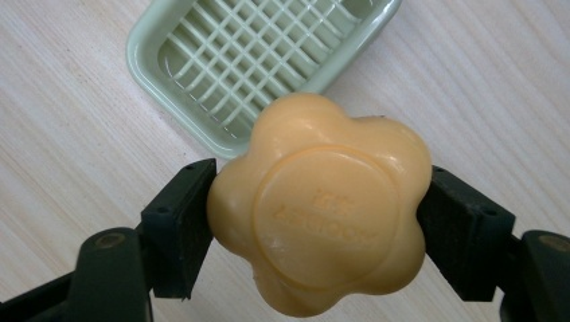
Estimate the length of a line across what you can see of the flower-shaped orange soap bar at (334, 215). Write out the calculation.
Actual size ~ 6.0 cm
Endpoints: (217, 176), (424, 245)
Size in pixels = sqrt((424 - 217)**2 + (245 - 176)**2) = 218 px
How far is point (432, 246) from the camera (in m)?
0.08
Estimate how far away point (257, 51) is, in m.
0.15
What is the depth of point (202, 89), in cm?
15.4
